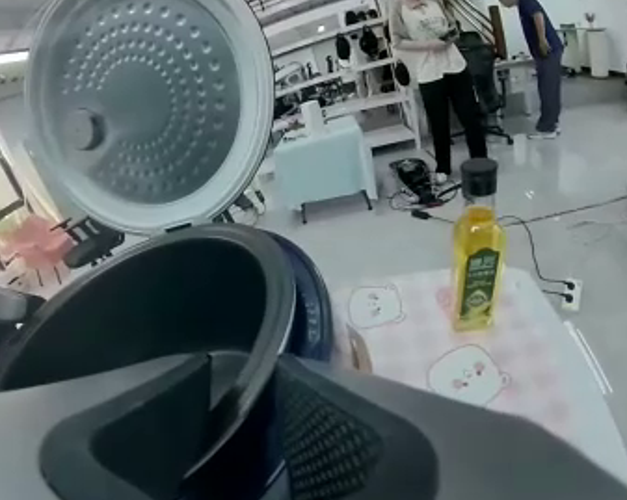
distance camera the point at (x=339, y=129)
192.5 centimetres
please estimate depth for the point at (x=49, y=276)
261.7 centimetres
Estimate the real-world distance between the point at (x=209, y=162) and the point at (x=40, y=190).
453.2 centimetres
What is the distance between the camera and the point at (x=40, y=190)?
272.2 centimetres
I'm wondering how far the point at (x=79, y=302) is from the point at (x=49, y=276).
396.5 centimetres
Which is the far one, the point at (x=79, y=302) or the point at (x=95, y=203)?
the point at (x=95, y=203)
